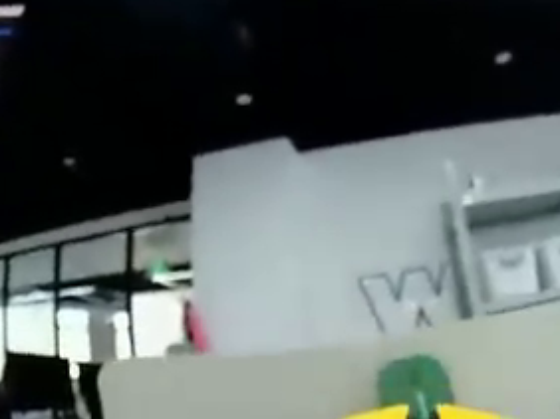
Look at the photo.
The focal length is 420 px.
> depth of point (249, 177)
Approx. 2.912 m
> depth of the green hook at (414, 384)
Approx. 0.117 m
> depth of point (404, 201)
Approx. 2.662 m
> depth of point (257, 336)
Approx. 2.528 m
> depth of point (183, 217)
Approx. 3.627 m
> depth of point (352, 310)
Approx. 2.541 m
